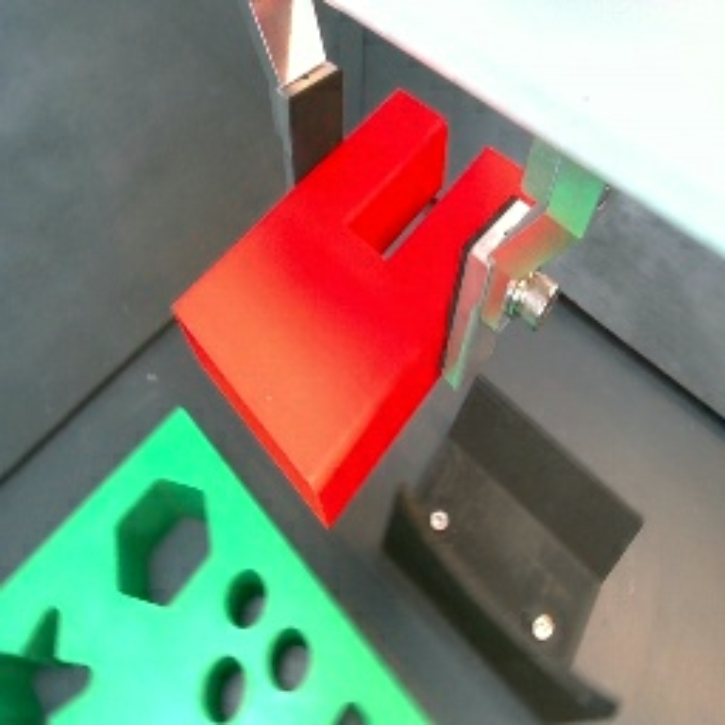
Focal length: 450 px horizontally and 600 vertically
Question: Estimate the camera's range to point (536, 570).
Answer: Close to 281 millimetres.

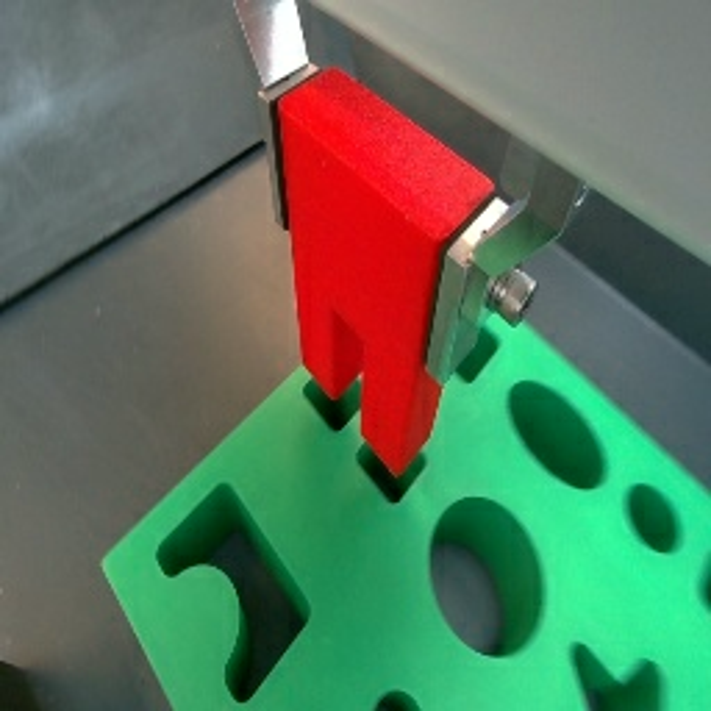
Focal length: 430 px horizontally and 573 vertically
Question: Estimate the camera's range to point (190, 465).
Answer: Close to 256 millimetres.

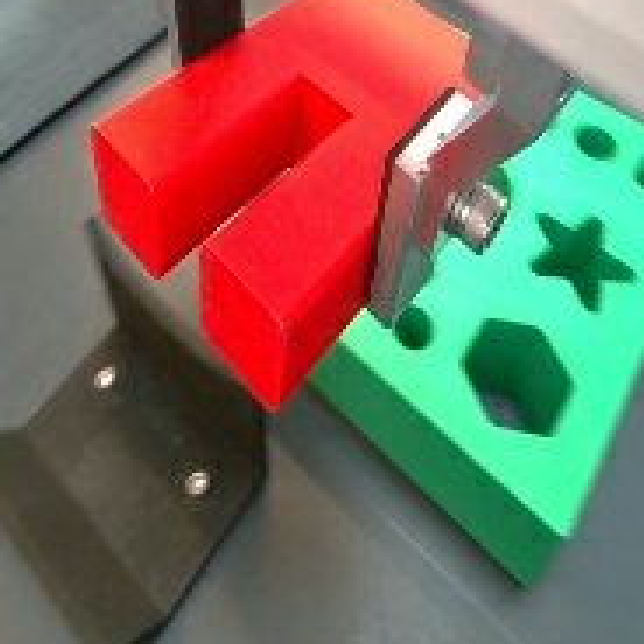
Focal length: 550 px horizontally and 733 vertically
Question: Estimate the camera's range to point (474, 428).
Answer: Close to 262 millimetres.

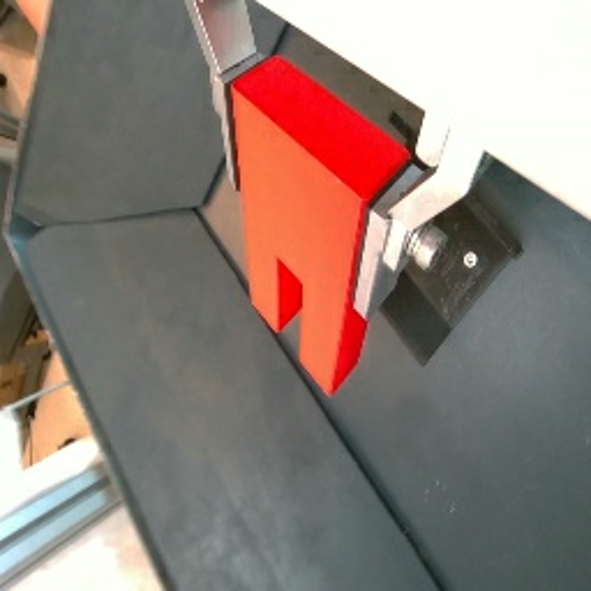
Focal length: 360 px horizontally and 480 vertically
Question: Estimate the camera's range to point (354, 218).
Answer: Close to 112 millimetres.

